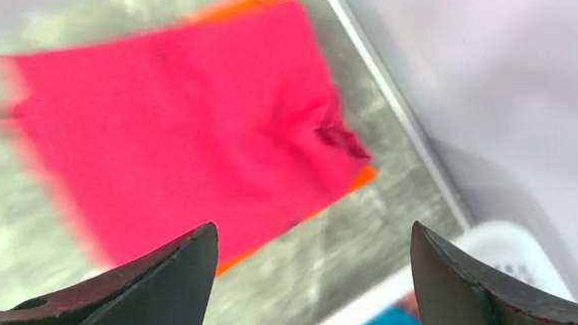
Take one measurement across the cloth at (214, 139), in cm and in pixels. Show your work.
Physical span ≈ 21.9 cm
Edges: (52, 173), (340, 113)
Apparent span = sqrt((340 - 52)^2 + (173 - 113)^2) = 294 px
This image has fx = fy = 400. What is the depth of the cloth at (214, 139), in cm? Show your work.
Depth = focal length * physical span / apparent span = 400 * 21.9 / 294 = 29.8 cm
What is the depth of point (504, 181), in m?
0.341
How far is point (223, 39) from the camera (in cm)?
31.5
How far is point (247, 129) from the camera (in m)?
0.308
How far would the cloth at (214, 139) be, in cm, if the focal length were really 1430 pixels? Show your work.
Depth = focal length * physical span / apparent span = 1430 * 21.9 / 294 = 106.5 cm
